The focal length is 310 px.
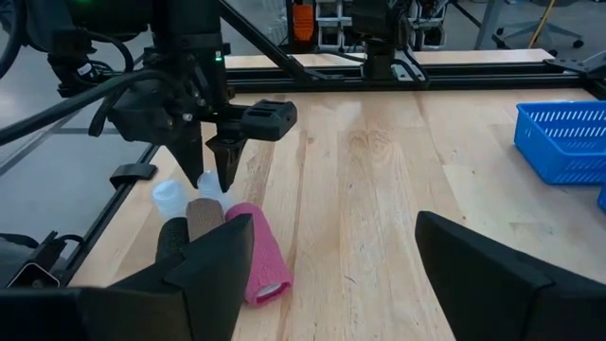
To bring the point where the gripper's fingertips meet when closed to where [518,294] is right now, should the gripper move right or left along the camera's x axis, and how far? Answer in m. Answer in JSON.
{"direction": "right", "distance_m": 0.033}

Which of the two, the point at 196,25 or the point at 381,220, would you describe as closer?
the point at 196,25

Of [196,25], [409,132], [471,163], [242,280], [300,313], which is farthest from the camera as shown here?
[409,132]

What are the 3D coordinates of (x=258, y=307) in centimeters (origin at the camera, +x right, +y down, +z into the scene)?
(-4.3, 12.7, 28.3)

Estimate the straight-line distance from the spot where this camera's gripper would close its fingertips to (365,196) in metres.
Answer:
0.279

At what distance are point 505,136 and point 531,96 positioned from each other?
0.502 ft

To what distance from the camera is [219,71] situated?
10.42 inches

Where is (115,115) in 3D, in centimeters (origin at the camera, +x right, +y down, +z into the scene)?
(-13.9, -4.1, 22.2)

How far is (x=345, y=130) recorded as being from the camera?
488mm

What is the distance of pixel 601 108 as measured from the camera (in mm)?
410

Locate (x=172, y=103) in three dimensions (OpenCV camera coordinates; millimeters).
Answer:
(-98, -50, 225)

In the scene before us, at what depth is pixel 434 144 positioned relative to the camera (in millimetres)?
449

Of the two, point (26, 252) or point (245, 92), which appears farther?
point (245, 92)

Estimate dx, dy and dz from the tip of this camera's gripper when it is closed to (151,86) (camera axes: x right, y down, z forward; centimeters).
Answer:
(-12.9, -8.3, 12.3)

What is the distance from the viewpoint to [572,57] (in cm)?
238.2

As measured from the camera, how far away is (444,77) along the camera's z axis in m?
0.566

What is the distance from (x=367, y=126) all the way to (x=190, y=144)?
28.8cm

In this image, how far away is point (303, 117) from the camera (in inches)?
20.49

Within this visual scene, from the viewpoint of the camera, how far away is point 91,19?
0.190 metres

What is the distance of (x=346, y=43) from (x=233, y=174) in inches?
82.29

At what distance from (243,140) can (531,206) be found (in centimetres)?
33.9

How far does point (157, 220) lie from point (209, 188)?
9.9 centimetres

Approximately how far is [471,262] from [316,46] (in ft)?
7.857

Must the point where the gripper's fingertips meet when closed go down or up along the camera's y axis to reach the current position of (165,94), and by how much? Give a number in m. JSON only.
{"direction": "up", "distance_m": 0.075}

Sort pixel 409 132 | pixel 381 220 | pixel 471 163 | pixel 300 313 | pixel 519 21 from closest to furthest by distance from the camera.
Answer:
pixel 300 313, pixel 381 220, pixel 471 163, pixel 409 132, pixel 519 21

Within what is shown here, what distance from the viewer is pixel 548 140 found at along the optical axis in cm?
35.6

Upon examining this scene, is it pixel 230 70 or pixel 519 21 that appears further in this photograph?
pixel 519 21
